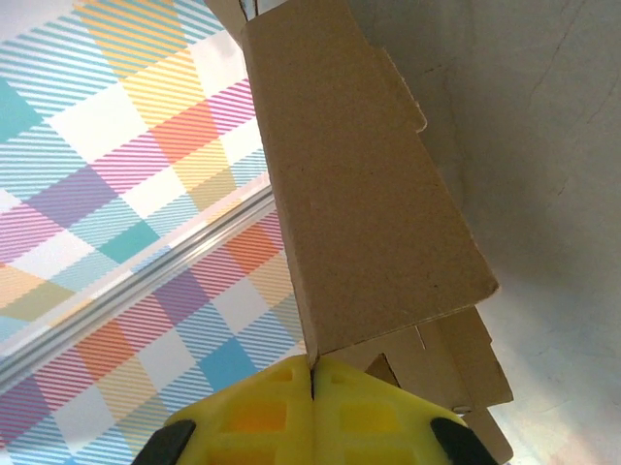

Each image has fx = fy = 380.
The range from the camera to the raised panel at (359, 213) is 9.8 cm.
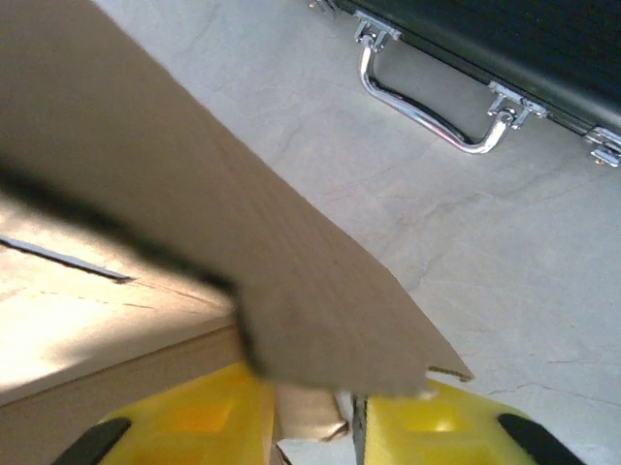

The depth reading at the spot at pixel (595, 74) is 16.1 cm.
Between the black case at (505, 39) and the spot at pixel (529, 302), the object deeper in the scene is the spot at pixel (529, 302).
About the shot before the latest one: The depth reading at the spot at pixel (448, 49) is 23.7 cm.
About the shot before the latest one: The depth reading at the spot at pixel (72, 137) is 43.6 cm.
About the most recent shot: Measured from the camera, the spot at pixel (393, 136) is 26.2 cm away.
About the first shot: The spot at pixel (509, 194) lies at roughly 26.7 cm from the camera.
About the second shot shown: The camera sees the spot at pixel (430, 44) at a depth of 20.6 cm.
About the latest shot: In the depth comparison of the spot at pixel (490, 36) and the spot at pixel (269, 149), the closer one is the spot at pixel (490, 36).
